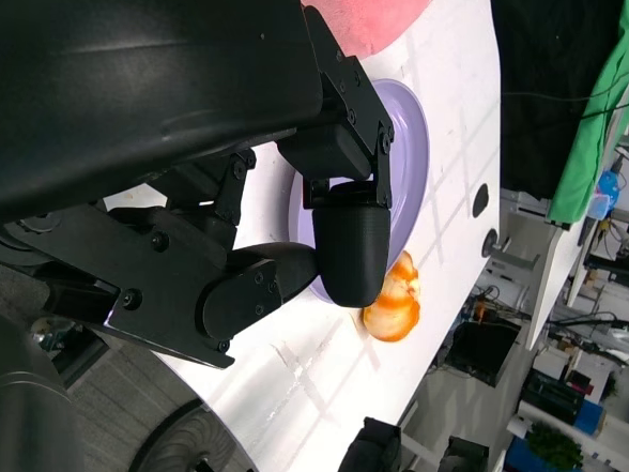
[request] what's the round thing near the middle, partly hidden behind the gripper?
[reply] it's a light purple plate.
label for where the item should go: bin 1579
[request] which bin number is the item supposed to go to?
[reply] bin 1579
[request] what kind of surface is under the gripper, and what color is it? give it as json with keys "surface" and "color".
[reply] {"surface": "table", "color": "white"}
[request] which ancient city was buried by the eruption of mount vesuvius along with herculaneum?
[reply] pompeii
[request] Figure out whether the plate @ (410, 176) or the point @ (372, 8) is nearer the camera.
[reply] The point @ (372, 8).
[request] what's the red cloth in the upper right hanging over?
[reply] the cloth in the upper right is actually green, not red, and it's draped over the edge of a table or desk.
